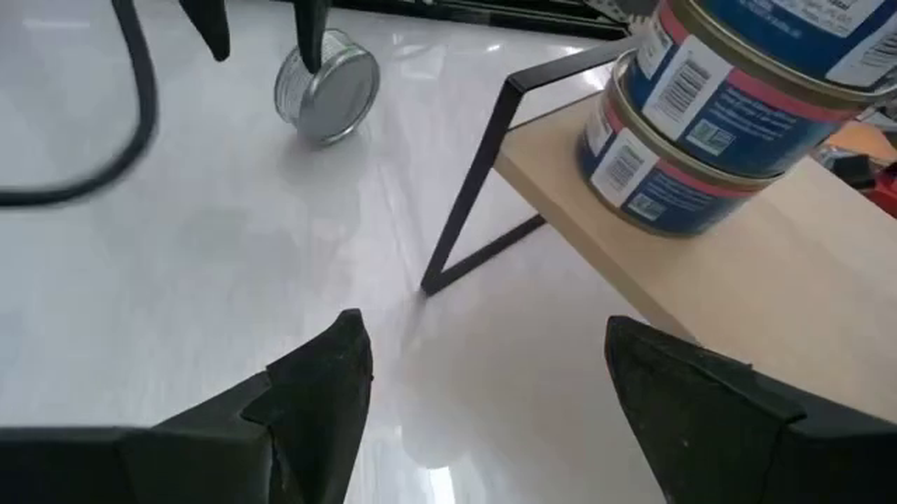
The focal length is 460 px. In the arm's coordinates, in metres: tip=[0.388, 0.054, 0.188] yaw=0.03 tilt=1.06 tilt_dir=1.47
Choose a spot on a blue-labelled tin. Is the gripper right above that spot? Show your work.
Blue-labelled tin: at (667, 193)
Spot straight below the gripper: (390, 496)
Offset right in the picture ≈ 0.086 m
Offset up in the picture ≈ 0.085 m
Picture right, in the arm's axes = (cos(yaw), sin(yaw)) = (cos(0.03), sin(0.03)) = (1.000, 0.030)
Picture up, in the arm's axes = (-sin(yaw), cos(yaw)) = (-0.030, 1.000)
Move = offset right · picture right + offset up · picture up = 0.086 · (1.000, 0.030) + 0.085 · (-0.030, 1.000) = (0.083, 0.088) m
Goal = tip + move = (0.388, 0.054) + (0.083, 0.088) = (0.471, 0.142) m
Distance to move = √(0.083² + 0.088²) = 0.121 m
Lined up (within 0.02 m)? 0.121 ≥ 0.02, so no
